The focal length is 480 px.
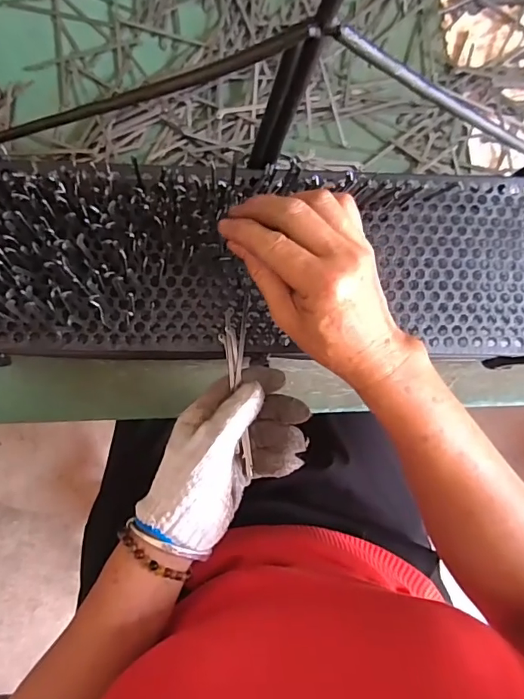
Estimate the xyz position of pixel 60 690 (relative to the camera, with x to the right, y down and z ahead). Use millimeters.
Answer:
(-129, 218, 287)

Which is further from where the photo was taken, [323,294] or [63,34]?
[63,34]

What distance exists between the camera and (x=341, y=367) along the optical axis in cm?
30.6

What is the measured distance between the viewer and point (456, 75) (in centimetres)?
50.2

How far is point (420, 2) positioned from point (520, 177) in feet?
0.761

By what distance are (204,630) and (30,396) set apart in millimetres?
251

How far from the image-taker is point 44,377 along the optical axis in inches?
16.31

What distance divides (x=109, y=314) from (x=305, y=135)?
0.267m

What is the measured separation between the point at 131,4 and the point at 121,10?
0.44 inches

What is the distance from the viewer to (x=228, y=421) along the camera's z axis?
1.061ft

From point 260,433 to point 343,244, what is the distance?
15.9 cm

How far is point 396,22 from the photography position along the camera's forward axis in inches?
19.66

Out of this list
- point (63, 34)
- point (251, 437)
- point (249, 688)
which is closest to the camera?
point (249, 688)

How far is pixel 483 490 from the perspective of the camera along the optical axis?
0.314m

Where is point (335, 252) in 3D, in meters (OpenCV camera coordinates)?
(0.040, -0.054, 0.275)

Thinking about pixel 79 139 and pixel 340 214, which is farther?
pixel 79 139

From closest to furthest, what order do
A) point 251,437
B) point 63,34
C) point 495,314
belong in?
point 251,437, point 495,314, point 63,34

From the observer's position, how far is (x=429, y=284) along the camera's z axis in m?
0.389

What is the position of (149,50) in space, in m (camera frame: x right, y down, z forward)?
(-0.111, -0.285, 0.453)

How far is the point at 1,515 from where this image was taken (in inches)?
37.68

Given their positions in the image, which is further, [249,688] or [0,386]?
[0,386]

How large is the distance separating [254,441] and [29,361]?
216mm

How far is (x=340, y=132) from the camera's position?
0.473 m
